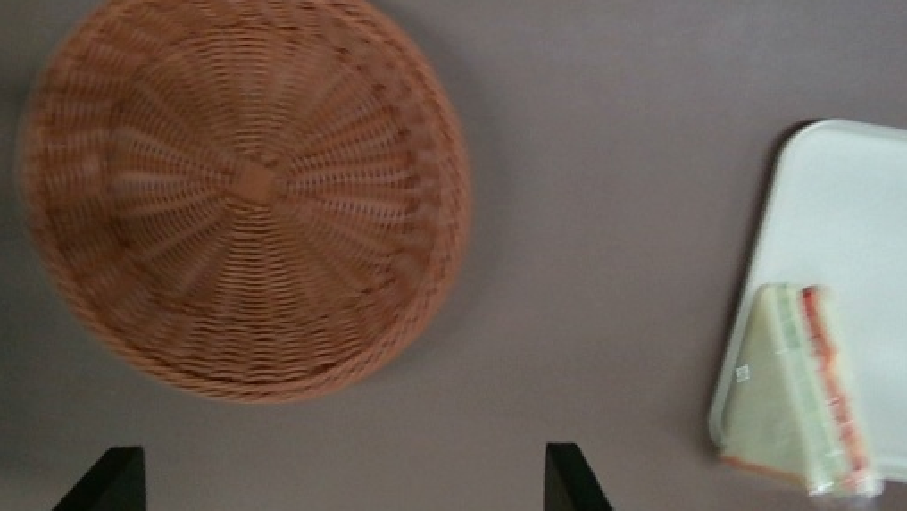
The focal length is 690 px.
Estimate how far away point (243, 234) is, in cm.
50.0
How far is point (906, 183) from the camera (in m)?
0.497
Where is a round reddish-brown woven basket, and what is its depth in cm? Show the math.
Location: (247, 186)
Endpoints: (53, 278), (438, 85)
Span in the image = √((438 − 53)² + (278 − 85)²) = 431 px
True span ≈ 28.9 cm
Depth = focal length × true span ÷ span in the image = 690 × 28.9 ÷ 431 = 46.3 cm
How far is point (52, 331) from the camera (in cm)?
52.8
